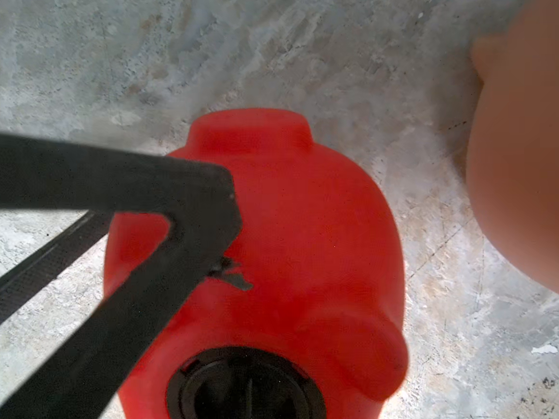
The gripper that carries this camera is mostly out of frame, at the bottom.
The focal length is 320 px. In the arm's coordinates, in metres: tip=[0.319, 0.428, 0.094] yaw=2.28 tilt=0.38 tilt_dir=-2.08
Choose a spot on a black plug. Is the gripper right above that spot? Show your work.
Black plug: at (299, 413)
Going straight down, the gripper lands at: (262, 296)
Error right in the image ≈ 0.016 m
Error up in the image ≈ 0.005 m (measured in the arm's xy plane; from this camera angle, the point appears below the landing spot)
Image right, in the arm's axes = (cos(yaw), sin(yaw)) = (cos(2.28), sin(2.28)) = (-0.651, 0.759)
Image up, in the arm's axes = (-sin(yaw), cos(yaw)) = (-0.759, -0.651)
Move = error right × image right + error up × image up = 0.016 × (-0.651, 0.759) + 0.005 × (-0.759, -0.651) = (-0.014, 0.009) m
New position = tip + move = (0.319, 0.428) + (-0.014, 0.009) = (0.305, 0.437) m
Distance to move = √((-0.014)² + 0.009²) = 0.017 m
Lined up (within 0.02 m)? 0.017 < 0.02, so yes
